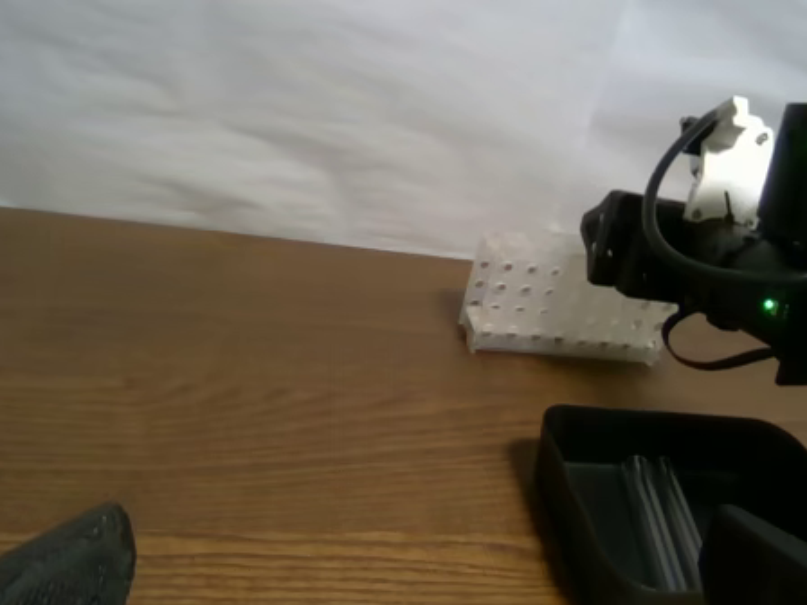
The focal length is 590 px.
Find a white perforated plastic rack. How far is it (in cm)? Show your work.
Pixel: (535, 312)
Edge pixels: (564, 355), (573, 236)
Span in pixels = sqrt((573 - 564)^2 + (355 - 236)^2) = 119 px
Physical span ≈ 10.5 cm
Distance from the camera = focal length * physical span / span in pixels = 590 * 10.5 / 119 = 52.1 cm
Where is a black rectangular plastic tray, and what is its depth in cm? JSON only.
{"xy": [743, 465], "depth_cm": 40.7}
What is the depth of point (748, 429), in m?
0.395
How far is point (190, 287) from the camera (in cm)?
50.7
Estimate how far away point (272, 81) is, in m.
0.540
